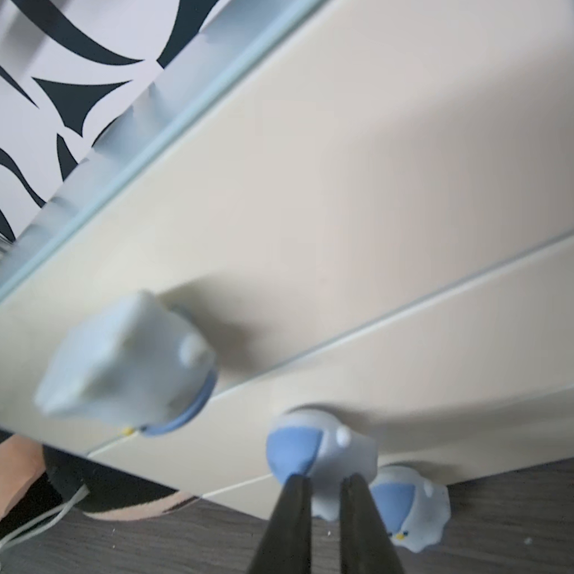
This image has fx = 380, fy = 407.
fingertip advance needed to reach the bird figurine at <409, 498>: 0.018 m
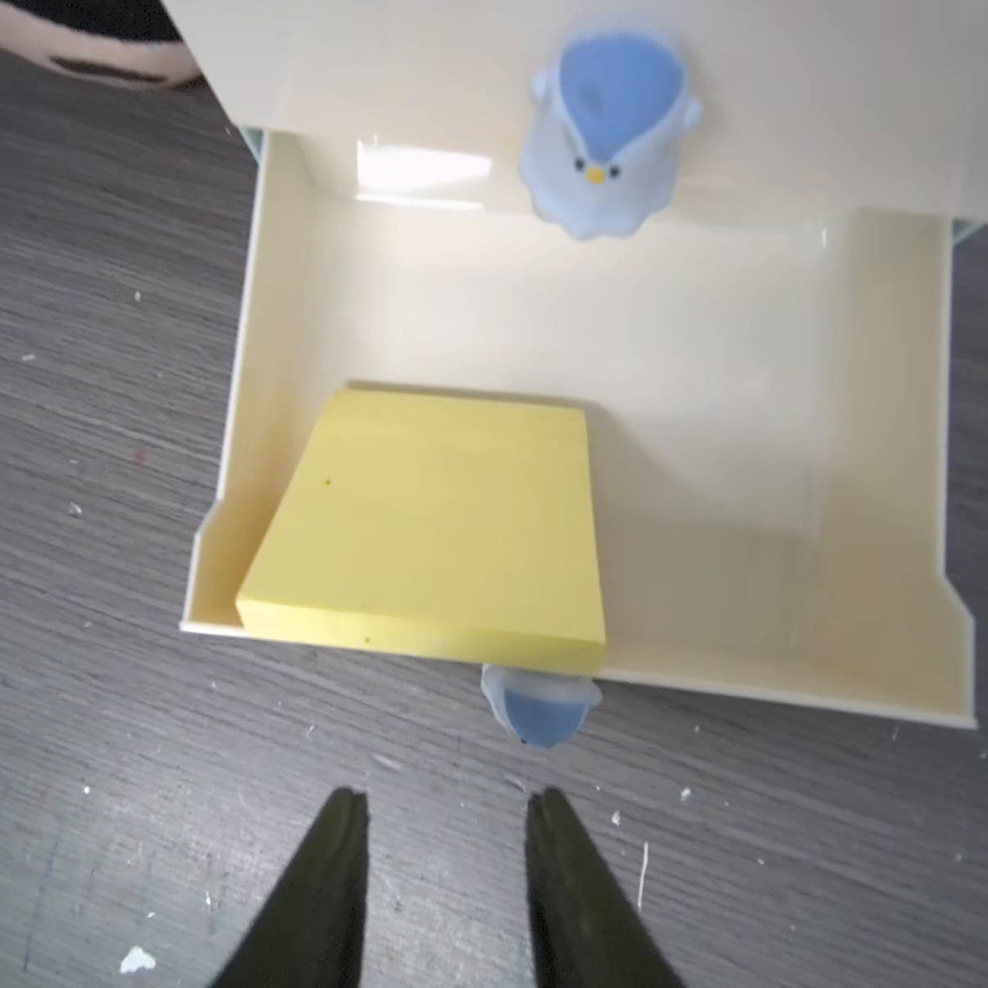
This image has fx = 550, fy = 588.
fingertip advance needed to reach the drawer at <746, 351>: 0.110 m
